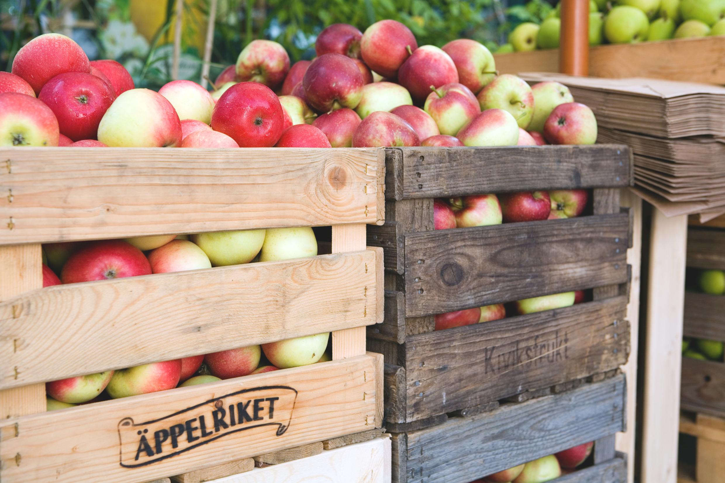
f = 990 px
Query: Depth to the wooden crate at (498, 278), please. I need it in metres.
Result: 1.124 m.
Query: Along the viewing direction, how far away is the green apple at (230, 246), in metres?
Result: 0.955 m.
Query: At what distance from the camera does the green apple in background at (626, 25) appear, in metres?
Result: 1.657 m.
Query: Range to the apple in crate at (144, 379), in metres?
Result: 0.896 m.
Query: I'd like to know which is nearer the camera: pixel (588, 318) or pixel (312, 274).
Result: Pixel (312, 274).
